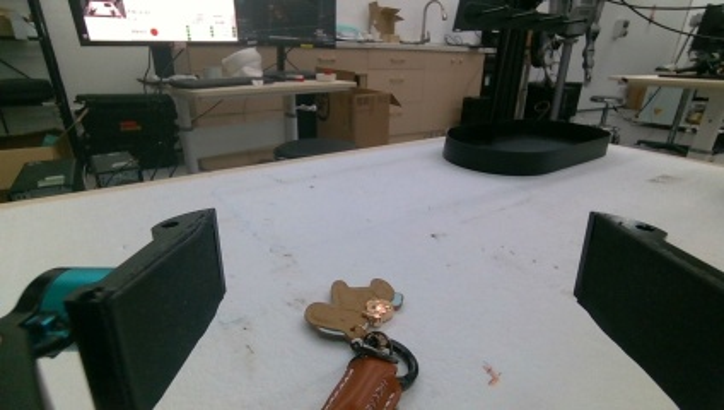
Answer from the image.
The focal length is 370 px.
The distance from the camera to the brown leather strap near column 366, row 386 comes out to 14 cm.
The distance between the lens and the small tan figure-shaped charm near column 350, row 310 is 20 cm.
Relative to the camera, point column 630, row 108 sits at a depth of 367 cm.
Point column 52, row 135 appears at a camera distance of 228 cm.
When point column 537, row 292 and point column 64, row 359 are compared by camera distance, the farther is point column 537, row 292.
